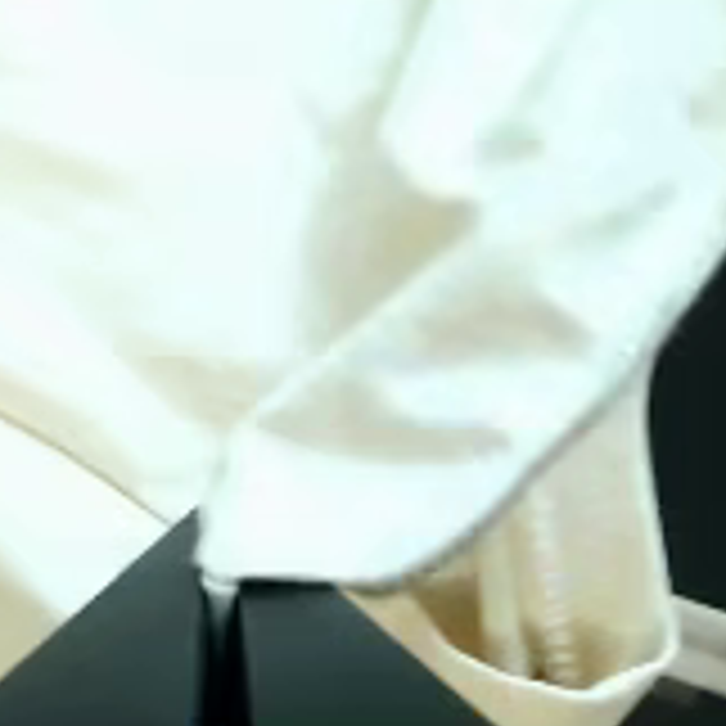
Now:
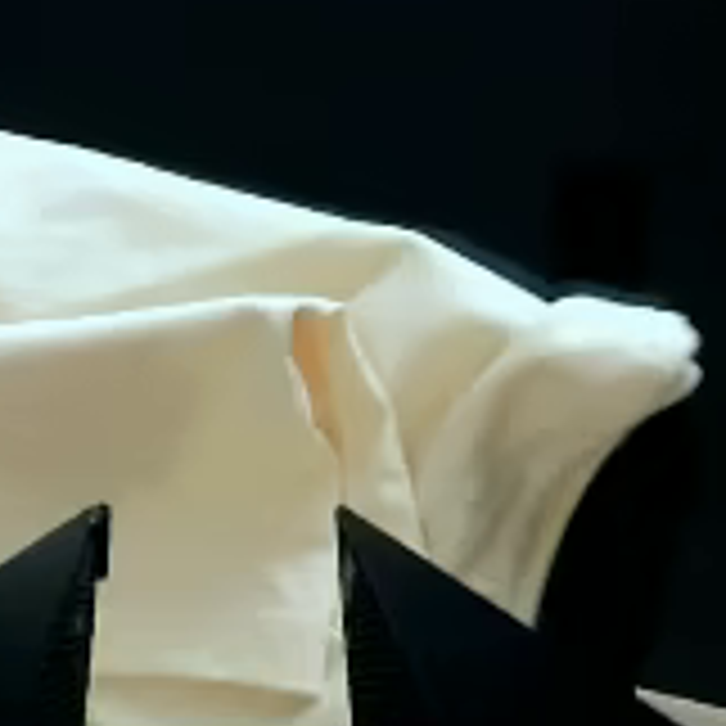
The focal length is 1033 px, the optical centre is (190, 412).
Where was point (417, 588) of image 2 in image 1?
on the gripper
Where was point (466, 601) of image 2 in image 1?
on the gripper
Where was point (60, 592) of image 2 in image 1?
on the gripper
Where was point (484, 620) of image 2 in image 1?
on the gripper
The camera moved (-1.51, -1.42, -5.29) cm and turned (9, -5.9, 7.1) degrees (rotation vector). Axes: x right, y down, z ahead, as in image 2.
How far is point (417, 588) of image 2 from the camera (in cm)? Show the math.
Match in image 1: it moves with the camera, so can't triangulate
Estimated depth ≈ 13.2 cm
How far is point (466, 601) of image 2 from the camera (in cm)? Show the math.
Match in image 1: it moves with the camera, so can't triangulate
Estimated depth ≈ 12.9 cm
